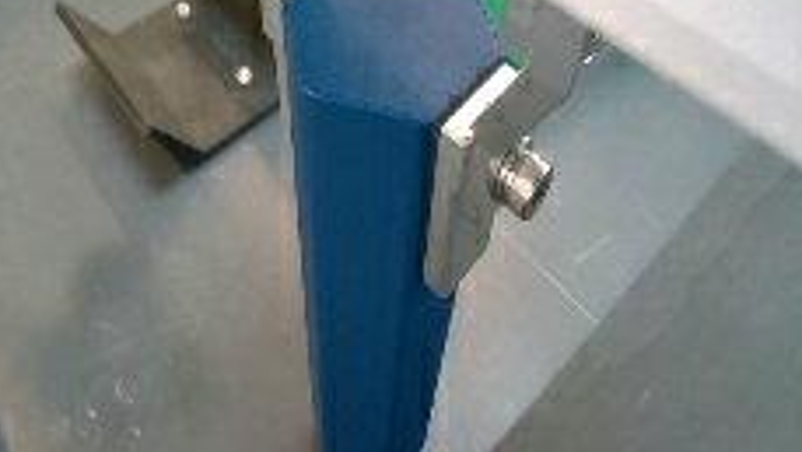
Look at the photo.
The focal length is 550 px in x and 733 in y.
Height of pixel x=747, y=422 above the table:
75 millimeters.
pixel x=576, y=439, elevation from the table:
36 millimeters.
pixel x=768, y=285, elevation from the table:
58 millimeters.
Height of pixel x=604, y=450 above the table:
46 millimeters.
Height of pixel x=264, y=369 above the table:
0 millimeters.
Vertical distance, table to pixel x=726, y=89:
182 millimeters.
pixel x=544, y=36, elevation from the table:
171 millimeters.
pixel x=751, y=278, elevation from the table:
51 millimeters.
